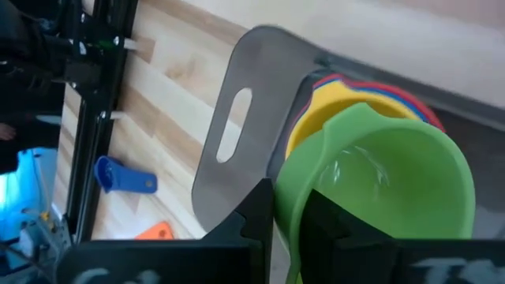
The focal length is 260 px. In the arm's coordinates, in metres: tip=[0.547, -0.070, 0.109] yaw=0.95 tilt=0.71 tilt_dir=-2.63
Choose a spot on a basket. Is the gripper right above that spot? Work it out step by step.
Basket: pixel (236, 165)
Where the gripper would land: (355, 162)
Error right in the image ≈ -0.117 m
Error up in the image ≈ -0.012 m
Image right, in the arm's axes = (cos(yaw), sin(yaw)) = (cos(0.95), sin(0.95)) = (0.582, 0.813)
Image up, in the arm's axes = (-sin(yaw), cos(yaw)) = (-0.813, 0.582)
Move = error right * image right + error up * image up = -0.117 * (0.582, 0.813) + (-0.012) * (-0.813, 0.582) = (-0.058, -0.102) m
Goal = tip + move = (0.547, -0.070) + (-0.058, -0.102) = (0.489, -0.172) m
Distance to move = sqrt((-0.058)^2 + (-0.102)^2) = 0.117 m
Lined up (within 0.02 m)? 0.117 >= 0.02, so no
